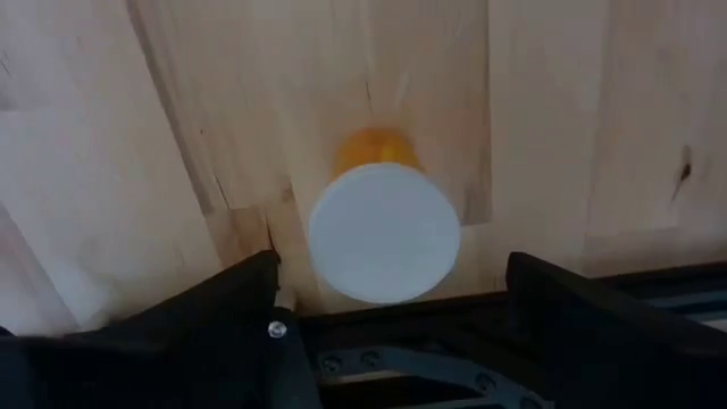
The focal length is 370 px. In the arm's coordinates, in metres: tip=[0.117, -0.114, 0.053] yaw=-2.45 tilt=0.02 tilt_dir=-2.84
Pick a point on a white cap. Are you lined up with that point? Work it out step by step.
White cap: at (384, 232)
Spot straight below the gripper: (397, 256)
Offset right in the image ≈ -0.004 m
Offset up in the image ≈ 0.009 m
Image right, in the arm's axes = (cos(yaw), sin(yaw)) = (cos(-2.45), sin(-2.45)) = (-0.770, -0.638)
Image up, in the arm's axes = (-sin(yaw), cos(yaw)) = (0.638, -0.770)
Move = offset right × image right + offset up × image up = -0.004 × (-0.770, -0.638) + 0.009 × (0.638, -0.770) = (0.009, -0.004) m
Goal = tip + move = (0.117, -0.114) + (0.009, -0.004) = (0.126, -0.118) m
Distance to move = √(0.009² + (-0.004)²) = 0.010 m
Lined up (within 0.02 m)? 0.010 < 0.02, so yes
